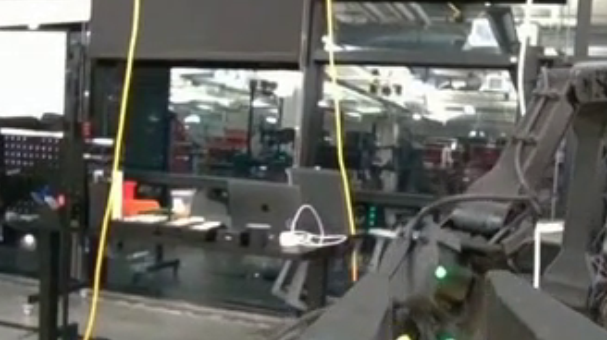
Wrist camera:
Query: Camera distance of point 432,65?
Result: 332.9cm
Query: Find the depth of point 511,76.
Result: 323.1cm
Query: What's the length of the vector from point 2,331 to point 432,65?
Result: 269.8cm
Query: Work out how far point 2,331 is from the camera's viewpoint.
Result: 330.1cm
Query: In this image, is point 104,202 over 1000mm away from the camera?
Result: Yes
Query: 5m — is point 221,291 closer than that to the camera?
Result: Yes
